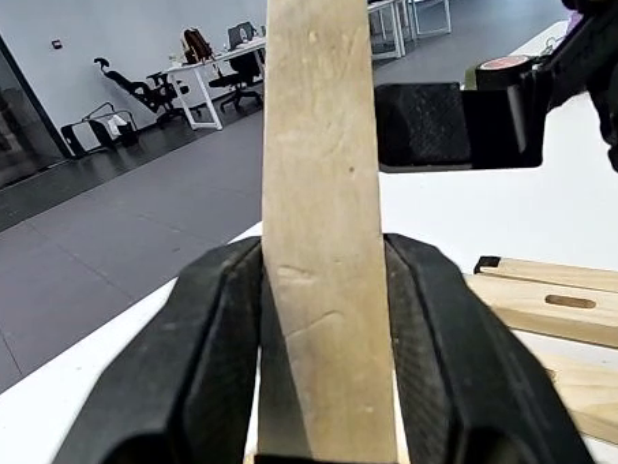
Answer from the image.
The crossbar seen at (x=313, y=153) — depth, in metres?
Roughly 0.100 m.
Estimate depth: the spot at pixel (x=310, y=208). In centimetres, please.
Roughly 9.6 cm.
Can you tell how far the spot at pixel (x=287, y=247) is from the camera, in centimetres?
Roughly 9.3 cm.
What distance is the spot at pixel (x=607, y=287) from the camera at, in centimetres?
Roughly 29.9 cm.
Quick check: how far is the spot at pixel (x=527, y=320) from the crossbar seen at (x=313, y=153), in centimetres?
Roughly 27.6 cm.
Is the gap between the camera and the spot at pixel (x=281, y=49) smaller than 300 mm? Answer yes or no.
Yes.
